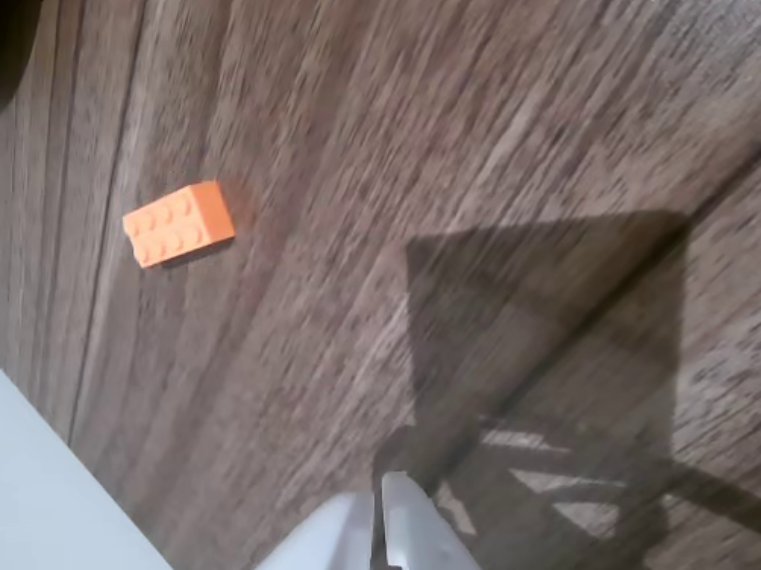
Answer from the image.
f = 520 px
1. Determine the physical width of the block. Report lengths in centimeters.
Something like 1.8 cm.
